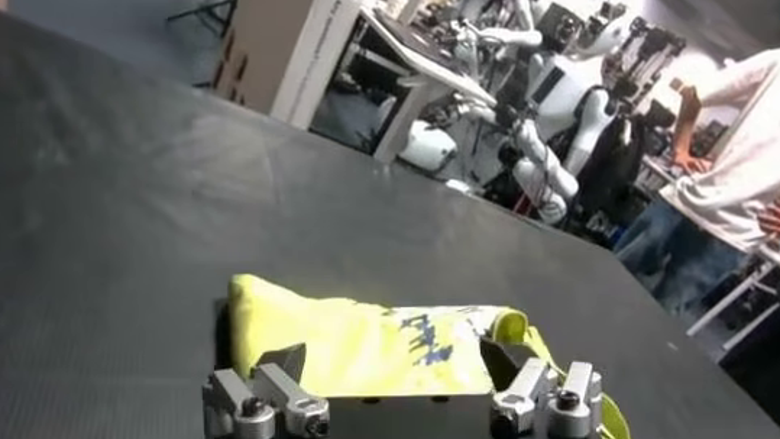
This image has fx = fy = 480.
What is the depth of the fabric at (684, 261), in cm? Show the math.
Physical span ~ 34.4 cm
Endpoints: (640, 217), (711, 288)
Span in the image = sqrt((711 - 640)**2 + (288 - 217)**2) = 100 px
Depth = focal length * physical span / span in the image = 480 * 34.4 / 100 = 165.1 cm
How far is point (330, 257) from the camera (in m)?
0.409
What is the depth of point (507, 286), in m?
0.540
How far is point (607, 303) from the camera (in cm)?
65.7
